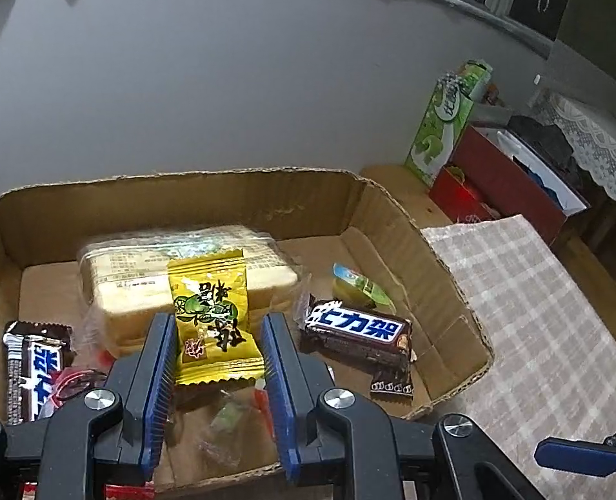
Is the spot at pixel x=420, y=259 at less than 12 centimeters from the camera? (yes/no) no
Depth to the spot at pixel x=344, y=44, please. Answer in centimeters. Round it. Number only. 64
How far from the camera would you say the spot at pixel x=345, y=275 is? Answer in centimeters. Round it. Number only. 25
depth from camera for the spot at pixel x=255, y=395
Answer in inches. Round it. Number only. 8
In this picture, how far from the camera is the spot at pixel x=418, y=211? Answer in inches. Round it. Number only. 33
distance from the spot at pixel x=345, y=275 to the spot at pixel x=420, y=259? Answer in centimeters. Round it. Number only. 5
